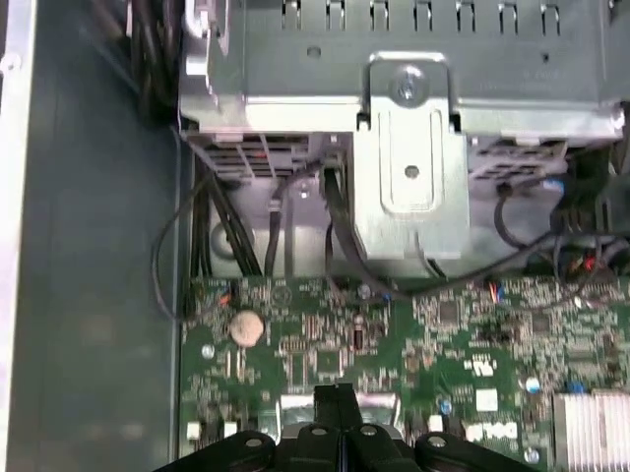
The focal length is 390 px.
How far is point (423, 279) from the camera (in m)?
0.239
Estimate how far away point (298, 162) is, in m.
0.214
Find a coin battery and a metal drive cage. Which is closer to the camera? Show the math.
Coin battery: at (247, 327), depth ≈ 23.0 cm
Metal drive cage: at (409, 147), depth ≈ 16.3 cm
Compare the depths: 16.3 < 23.0
Closer: metal drive cage
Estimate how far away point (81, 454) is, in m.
0.134
